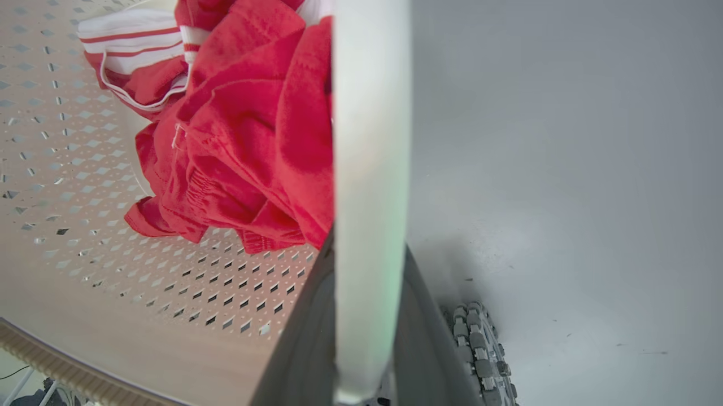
Prompt: The spot at <214, 142> and the spot at <604, 338>: which one is nearer to the camera?
Response: the spot at <214, 142>

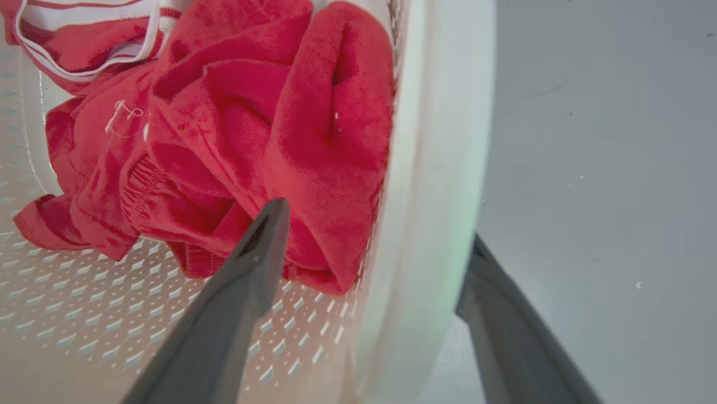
Prompt: The spot at <196, 176> and the spot at <51, 233>: which one is nearer to the camera?
Response: the spot at <196, 176>

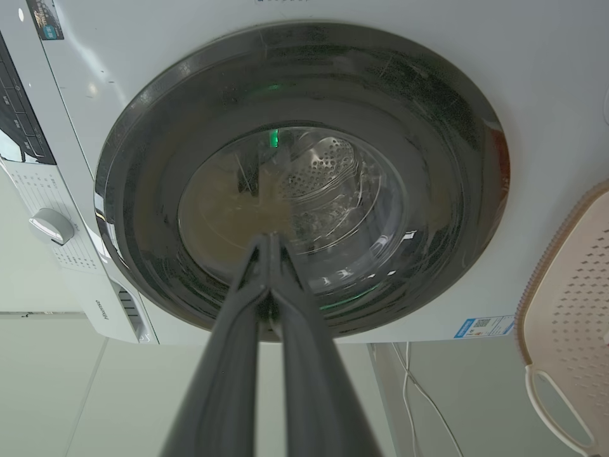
Prompt: The spot at <322, 202> and the spot at <460, 301>: which one is nearer to the camera?
Response: the spot at <322, 202>

